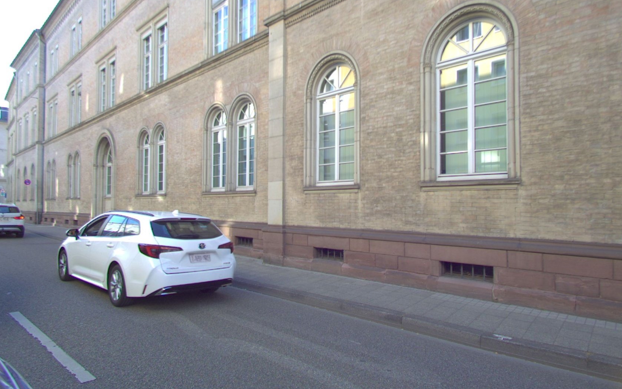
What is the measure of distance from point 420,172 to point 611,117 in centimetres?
266

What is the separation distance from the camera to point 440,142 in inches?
258

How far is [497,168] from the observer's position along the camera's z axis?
631 centimetres

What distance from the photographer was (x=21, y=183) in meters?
31.4

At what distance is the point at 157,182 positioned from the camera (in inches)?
580

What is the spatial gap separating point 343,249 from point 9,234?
53.4 feet

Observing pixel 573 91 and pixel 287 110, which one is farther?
pixel 287 110

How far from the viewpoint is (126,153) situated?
1642 centimetres

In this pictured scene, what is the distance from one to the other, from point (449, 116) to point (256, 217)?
5.50 meters

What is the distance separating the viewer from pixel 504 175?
5832mm

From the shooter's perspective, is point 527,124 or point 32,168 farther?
point 32,168

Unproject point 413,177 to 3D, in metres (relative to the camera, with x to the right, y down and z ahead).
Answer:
(1.82, -0.29, 6.64)

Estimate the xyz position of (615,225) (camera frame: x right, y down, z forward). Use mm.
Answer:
(3847, 381, 4750)

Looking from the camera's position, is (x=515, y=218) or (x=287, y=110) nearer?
(x=515, y=218)

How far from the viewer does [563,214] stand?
5136mm

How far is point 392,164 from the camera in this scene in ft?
22.7

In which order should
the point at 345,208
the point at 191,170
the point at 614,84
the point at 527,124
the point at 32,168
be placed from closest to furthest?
1. the point at 614,84
2. the point at 527,124
3. the point at 345,208
4. the point at 191,170
5. the point at 32,168

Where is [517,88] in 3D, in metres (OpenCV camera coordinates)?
(3.06, -1.52, 5.53)

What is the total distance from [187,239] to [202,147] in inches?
296

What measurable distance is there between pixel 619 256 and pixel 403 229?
2964 millimetres

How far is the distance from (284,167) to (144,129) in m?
9.02

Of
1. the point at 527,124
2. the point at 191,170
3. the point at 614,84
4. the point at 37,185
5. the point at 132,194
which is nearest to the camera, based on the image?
the point at 614,84

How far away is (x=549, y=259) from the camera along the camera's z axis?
5.19m
